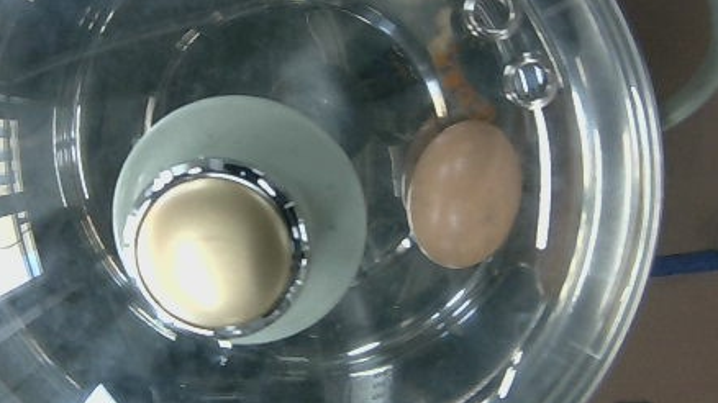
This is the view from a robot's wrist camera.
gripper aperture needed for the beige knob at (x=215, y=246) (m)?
0.036m.
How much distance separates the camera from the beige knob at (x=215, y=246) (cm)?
17.2cm.
